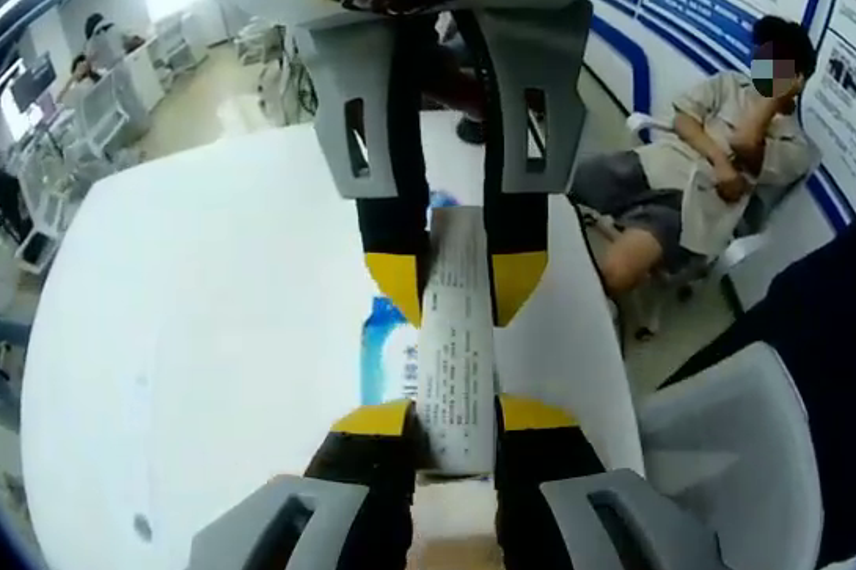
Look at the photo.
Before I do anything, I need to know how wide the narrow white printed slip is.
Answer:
2.8 centimetres.
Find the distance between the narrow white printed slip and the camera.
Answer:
11.1 centimetres.
